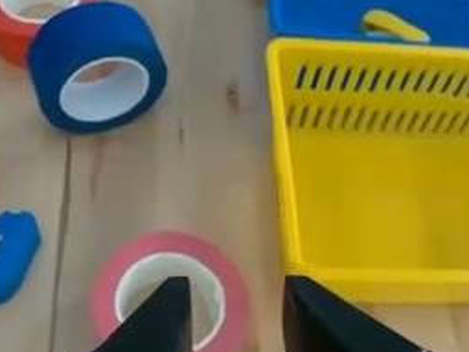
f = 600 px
[INFO] nearer to lens (the yellow tray / the pink tape roll located at (166, 255)): The pink tape roll
[INFO] the blue tape roll located at (96, 35) width estimate: 57 millimetres
[INFO] range to the blue tape roll located at (96, 35): 253 millimetres
